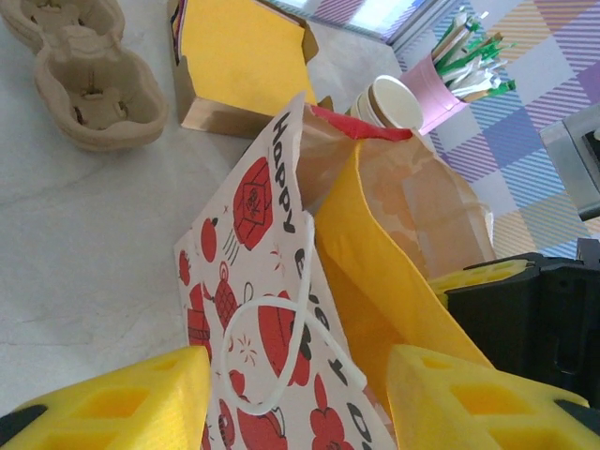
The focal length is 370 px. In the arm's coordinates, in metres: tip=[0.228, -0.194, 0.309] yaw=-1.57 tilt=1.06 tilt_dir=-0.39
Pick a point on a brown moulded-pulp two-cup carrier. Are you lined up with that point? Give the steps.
Brown moulded-pulp two-cup carrier: at (98, 89)
Where the gripper would land if it went straight down: (103, 405)
Gap right in the picture ≈ -0.075 m
Gap up in the picture ≈ 0.295 m
Picture right, in the arm's axes = (cos(yaw), sin(yaw)) = (cos(-1.57), sin(-1.57)) = (0.001, -1.000)
Picture up, in the arm's axes = (-sin(yaw), cos(yaw)) = (1.000, 0.001)
Move = gap right * picture right + gap up * picture up = -0.075 * (0.001, -1.000) + 0.295 * (1.000, 0.001) = (0.295, 0.075) m
Target = tip + move = (0.228, -0.194) + (0.295, 0.075) = (0.523, -0.119) m
Length of the move = sqrt(0.295^2 + 0.075^2) = 0.304 m
Lined up (within 0.02 m)? 0.304 >= 0.02, so no
